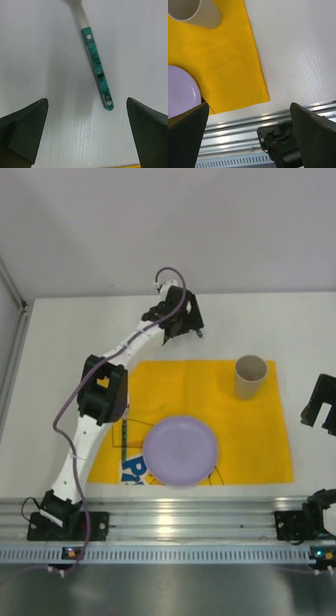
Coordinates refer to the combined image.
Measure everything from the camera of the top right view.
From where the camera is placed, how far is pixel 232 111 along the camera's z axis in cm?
42.1

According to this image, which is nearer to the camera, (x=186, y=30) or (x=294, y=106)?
(x=294, y=106)

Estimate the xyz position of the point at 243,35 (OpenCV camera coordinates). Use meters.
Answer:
(-0.025, -0.134, 0.378)

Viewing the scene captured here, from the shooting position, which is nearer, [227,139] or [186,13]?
[186,13]

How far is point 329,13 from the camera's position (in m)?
0.332

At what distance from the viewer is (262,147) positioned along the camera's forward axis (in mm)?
410

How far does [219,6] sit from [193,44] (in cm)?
13.4

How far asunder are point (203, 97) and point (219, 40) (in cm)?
18.0

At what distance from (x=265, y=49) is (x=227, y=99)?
0.602ft

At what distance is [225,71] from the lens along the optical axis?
1.326 feet

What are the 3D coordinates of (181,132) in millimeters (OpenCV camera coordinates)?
(-47, 32, 91)

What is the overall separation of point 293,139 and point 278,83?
15.9 centimetres

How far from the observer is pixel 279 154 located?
0.865 ft

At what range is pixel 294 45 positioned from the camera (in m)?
0.358

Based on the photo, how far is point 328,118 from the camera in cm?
36.8

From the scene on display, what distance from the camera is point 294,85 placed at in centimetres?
37.4
